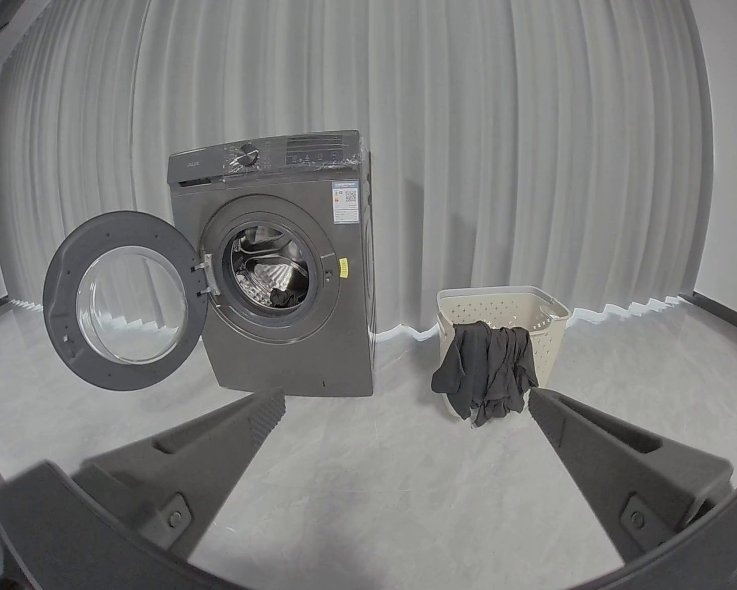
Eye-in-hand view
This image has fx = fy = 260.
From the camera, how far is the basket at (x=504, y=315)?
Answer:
Approx. 87.7 cm
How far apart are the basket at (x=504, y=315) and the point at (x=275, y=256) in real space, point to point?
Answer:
Approx. 91.7 cm
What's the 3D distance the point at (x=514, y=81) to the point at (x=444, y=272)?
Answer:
Approx. 91.7 cm
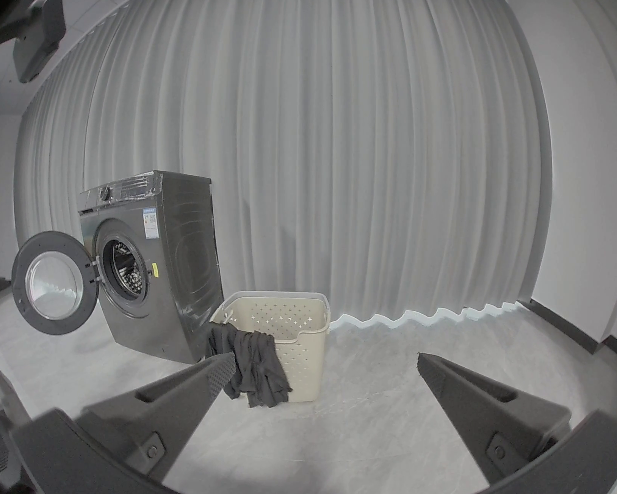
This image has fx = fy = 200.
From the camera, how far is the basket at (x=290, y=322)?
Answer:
Approx. 79.2 cm
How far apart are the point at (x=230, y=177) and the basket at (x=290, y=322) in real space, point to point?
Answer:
Approx. 79.8 cm
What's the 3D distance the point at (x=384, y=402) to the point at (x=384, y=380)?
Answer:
Approx. 11.4 cm
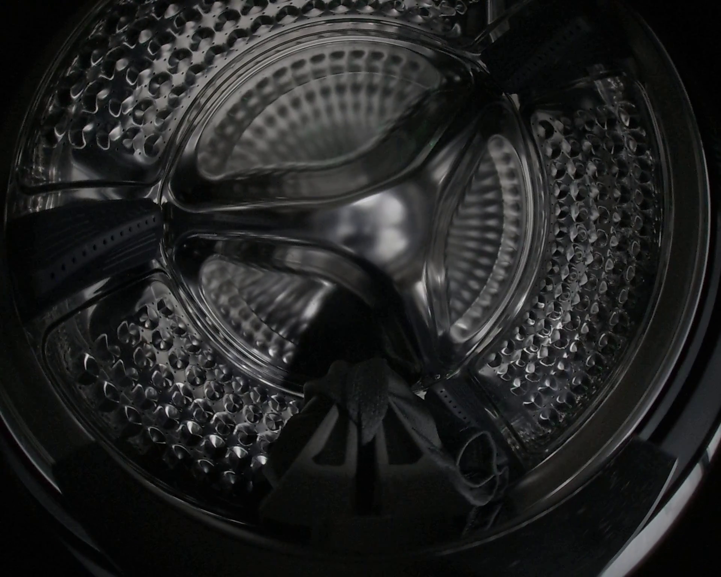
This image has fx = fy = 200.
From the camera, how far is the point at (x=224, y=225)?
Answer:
Approx. 18.5 cm
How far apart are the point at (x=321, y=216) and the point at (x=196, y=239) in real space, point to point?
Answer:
Approx. 15.9 cm
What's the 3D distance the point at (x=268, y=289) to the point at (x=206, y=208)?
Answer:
Approx. 12.0 cm
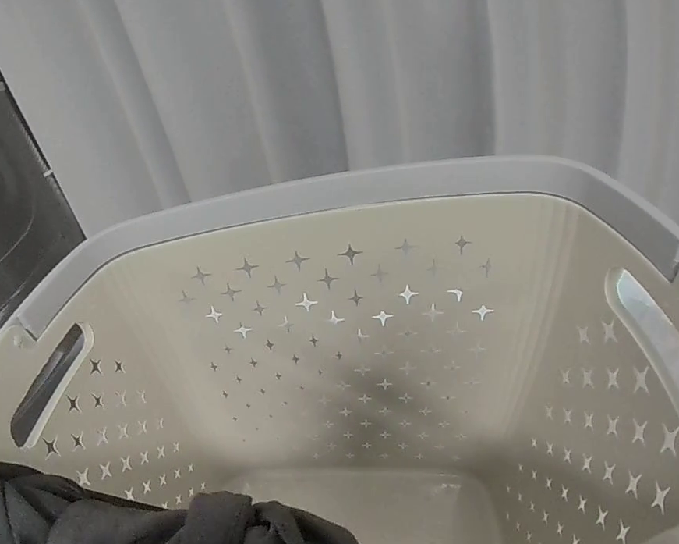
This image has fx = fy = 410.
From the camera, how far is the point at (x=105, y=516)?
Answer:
Approx. 10.6 cm
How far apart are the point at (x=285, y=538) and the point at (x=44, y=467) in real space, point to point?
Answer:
Approx. 19.7 cm
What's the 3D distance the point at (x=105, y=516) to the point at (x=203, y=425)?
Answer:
Approx. 31.1 cm
